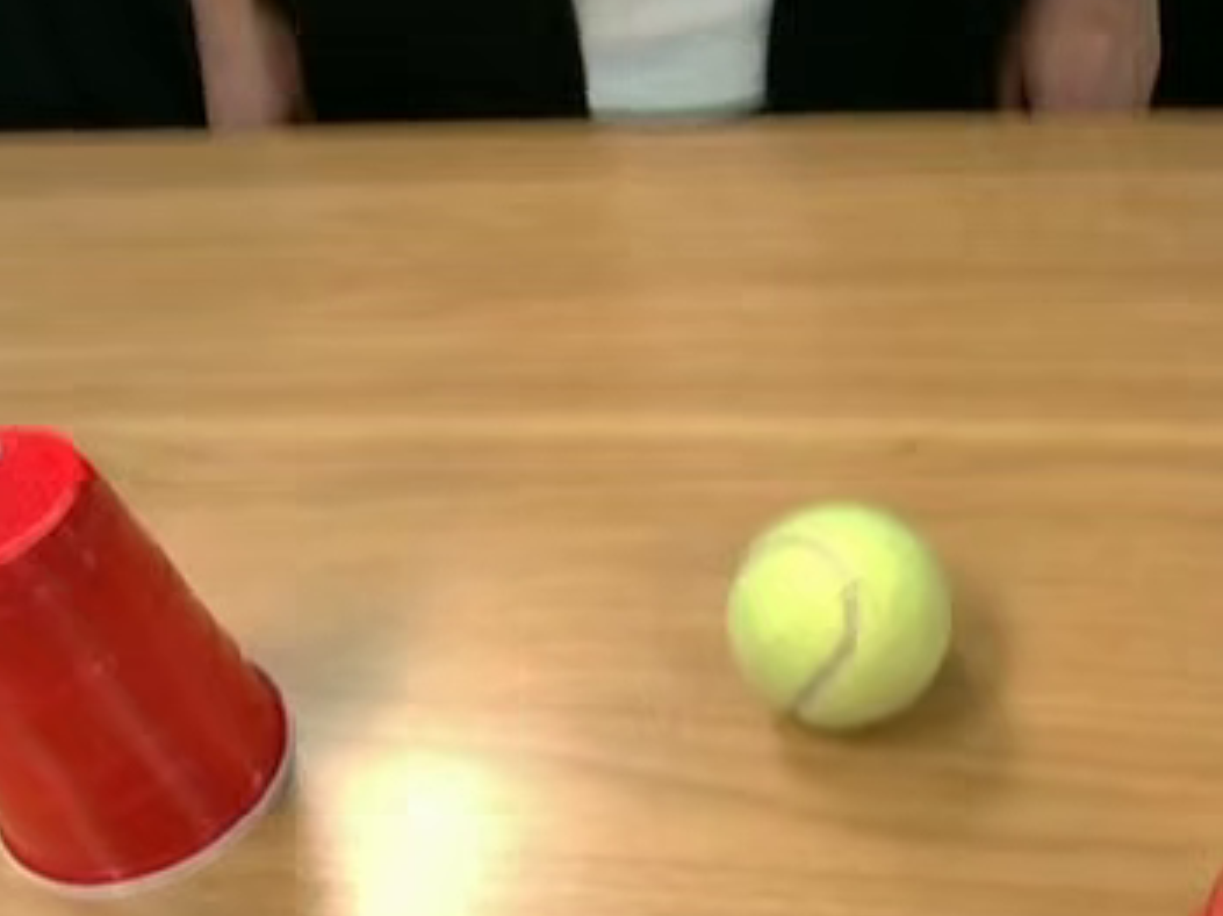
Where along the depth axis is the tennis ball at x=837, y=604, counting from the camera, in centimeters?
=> It's 37.1 centimeters away.
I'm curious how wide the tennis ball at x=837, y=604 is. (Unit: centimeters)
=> 6.2 centimeters wide.
